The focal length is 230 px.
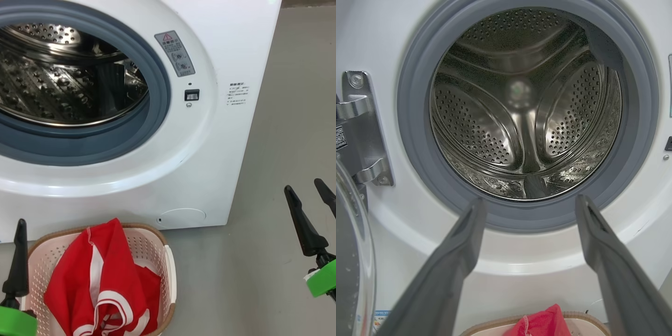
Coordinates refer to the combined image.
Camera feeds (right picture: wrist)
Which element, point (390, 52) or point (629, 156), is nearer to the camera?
point (390, 52)

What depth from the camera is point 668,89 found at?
245mm

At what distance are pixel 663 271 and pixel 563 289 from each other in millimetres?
195

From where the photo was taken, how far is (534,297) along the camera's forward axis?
0.411 m

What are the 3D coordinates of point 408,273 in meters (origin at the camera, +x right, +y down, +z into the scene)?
(-0.142, 0.158, 0.368)

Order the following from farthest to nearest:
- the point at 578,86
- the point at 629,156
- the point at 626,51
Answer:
the point at 578,86 → the point at 629,156 → the point at 626,51

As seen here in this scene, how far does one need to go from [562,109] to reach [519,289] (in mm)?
384

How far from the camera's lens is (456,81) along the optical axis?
51.0 centimetres

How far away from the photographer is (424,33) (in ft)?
0.714

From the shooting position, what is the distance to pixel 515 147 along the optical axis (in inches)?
23.27

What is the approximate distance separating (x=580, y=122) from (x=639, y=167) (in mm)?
236

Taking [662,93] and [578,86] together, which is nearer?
[662,93]

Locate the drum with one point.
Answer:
(523,108)

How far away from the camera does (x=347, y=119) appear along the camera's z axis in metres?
0.227

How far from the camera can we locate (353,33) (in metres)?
0.217

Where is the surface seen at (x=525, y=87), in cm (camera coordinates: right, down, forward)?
(4.9, -18.3, 51.6)

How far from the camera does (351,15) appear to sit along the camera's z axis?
209mm

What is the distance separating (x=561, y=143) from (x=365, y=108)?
41.0 centimetres
